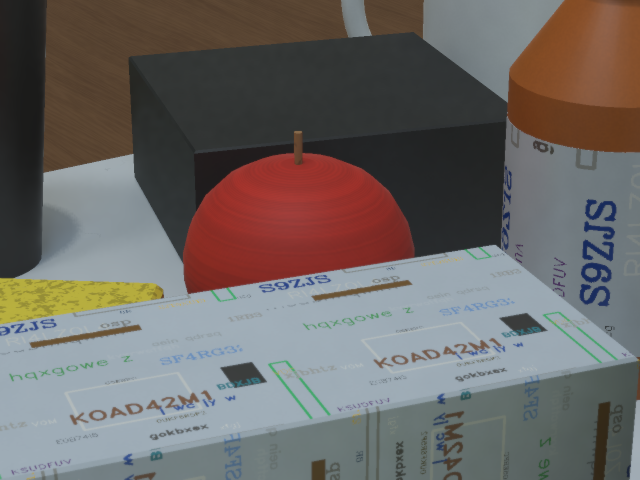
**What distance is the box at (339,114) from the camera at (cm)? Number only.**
57.7

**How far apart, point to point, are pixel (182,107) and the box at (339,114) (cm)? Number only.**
5.8

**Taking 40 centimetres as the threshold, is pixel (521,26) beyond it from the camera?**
Yes.

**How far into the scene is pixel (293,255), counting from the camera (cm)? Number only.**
46.7

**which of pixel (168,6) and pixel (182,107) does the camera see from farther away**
pixel (168,6)

